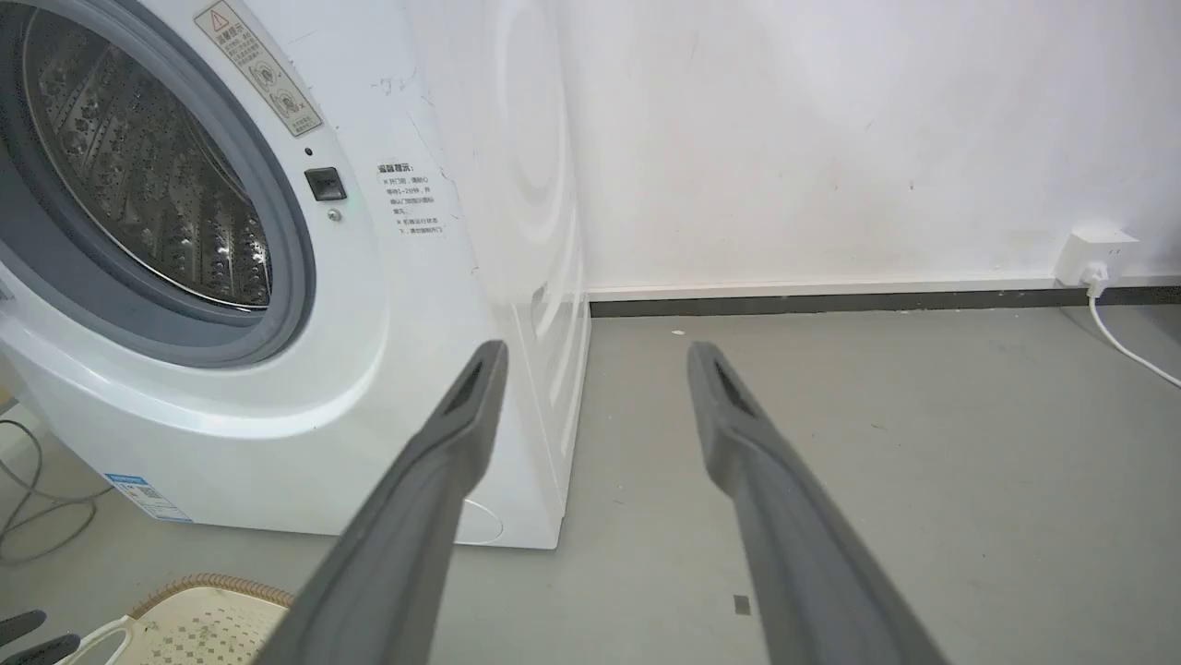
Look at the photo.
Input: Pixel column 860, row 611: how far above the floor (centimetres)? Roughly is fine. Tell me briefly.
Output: Its height is 50cm.
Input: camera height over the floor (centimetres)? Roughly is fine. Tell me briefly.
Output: It's 57cm up.
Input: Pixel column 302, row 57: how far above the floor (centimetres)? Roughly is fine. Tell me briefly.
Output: It's 55cm up.
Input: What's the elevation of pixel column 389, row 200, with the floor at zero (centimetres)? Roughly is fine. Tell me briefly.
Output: It's 47cm up.
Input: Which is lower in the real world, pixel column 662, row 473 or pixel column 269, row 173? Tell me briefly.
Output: It's pixel column 662, row 473.
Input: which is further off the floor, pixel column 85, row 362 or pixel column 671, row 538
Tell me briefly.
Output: Pixel column 85, row 362 is higher.
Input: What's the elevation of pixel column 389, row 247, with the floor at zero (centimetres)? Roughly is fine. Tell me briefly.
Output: It's 44cm up.
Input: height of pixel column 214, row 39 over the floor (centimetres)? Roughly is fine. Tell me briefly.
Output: Its height is 57cm.
